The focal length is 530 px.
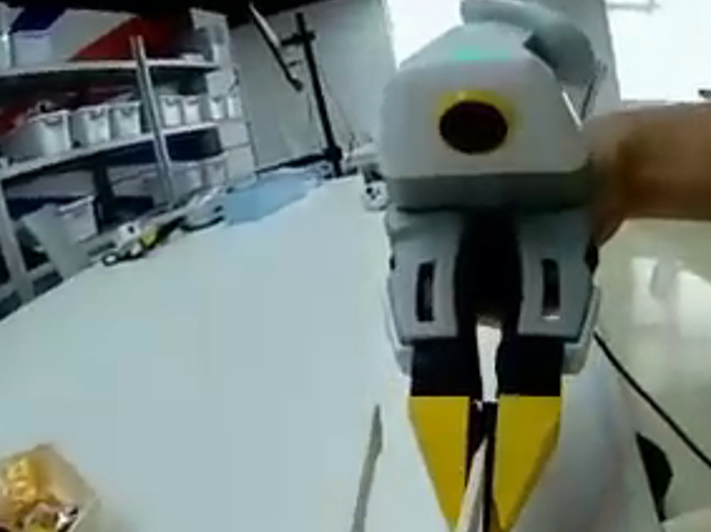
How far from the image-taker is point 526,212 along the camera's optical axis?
0.20 metres

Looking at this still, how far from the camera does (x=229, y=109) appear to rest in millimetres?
4513

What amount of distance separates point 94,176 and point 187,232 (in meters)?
2.41

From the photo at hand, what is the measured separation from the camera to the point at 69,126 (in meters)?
2.73

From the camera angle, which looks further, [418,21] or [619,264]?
[418,21]

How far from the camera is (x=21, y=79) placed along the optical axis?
2.40 meters

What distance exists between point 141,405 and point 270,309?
210 mm

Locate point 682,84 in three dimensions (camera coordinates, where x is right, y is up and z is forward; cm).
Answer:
(314.1, 202.3, 435.9)

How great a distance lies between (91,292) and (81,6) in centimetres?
371.3

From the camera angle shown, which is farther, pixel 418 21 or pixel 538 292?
pixel 418 21

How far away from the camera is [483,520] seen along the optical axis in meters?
0.14

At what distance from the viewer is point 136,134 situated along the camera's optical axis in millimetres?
3285

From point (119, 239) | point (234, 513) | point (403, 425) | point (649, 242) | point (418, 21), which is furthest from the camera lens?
point (418, 21)

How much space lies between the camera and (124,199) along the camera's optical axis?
3.60 meters

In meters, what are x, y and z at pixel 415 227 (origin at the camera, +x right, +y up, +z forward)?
(0.023, 0.015, 0.205)

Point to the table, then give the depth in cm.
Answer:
[209,372], 46.4 cm

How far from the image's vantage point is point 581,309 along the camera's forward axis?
0.17 meters

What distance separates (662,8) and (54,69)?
16.918 ft
